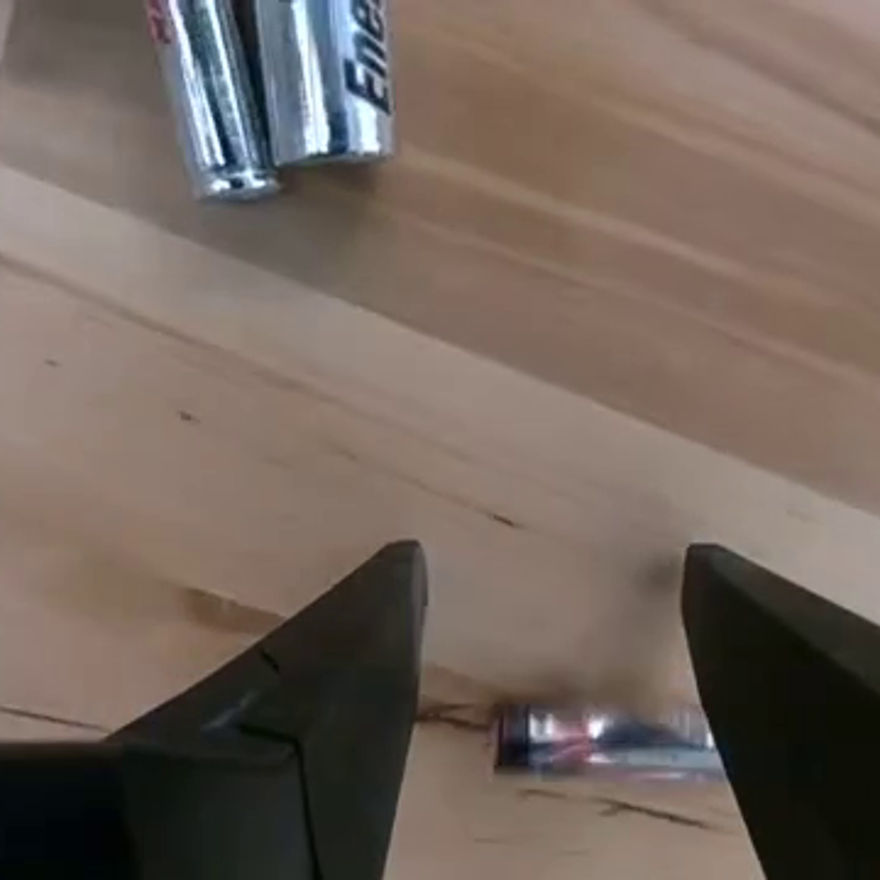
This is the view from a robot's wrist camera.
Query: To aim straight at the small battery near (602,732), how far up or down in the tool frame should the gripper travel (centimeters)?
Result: 3 cm down
